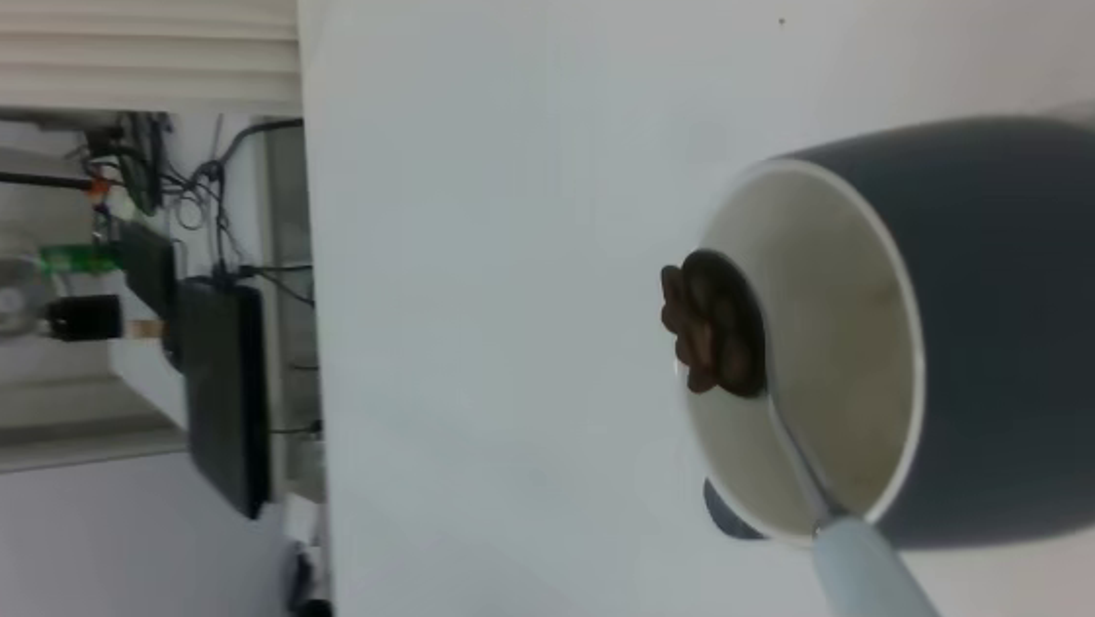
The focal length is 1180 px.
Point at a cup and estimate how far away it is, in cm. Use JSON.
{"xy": [922, 262], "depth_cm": 20.5}
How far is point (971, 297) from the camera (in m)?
0.206
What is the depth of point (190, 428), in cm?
151.3
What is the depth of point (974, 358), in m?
0.205
